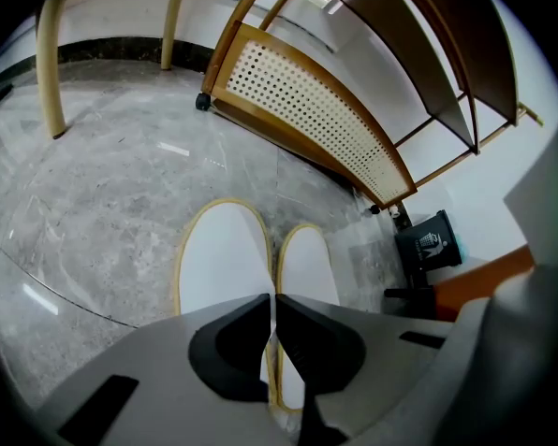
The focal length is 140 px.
distance from camera to the perforated cane panel seen at (x=314, y=107)? 23.0 cm.
Which is the far one, point (x=365, y=146) or point (x=242, y=212)? Point (x=365, y=146).
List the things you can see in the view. There are two white sole-shaped items with yellow trim, a wooden piece with a woven cane panel and casters, dark shelves, a black bin, pale wooden legs, a grey tiled floor and a gripper.
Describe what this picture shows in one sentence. A fisheye view past a gripper's dark jaws shows two white, slipper-shaped items with yellow edging on a grey marbled floor, with wooden furniture and a black bin nearby.
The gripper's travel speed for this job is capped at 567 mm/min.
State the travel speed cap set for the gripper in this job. The travel speed cap is 567 mm/min.
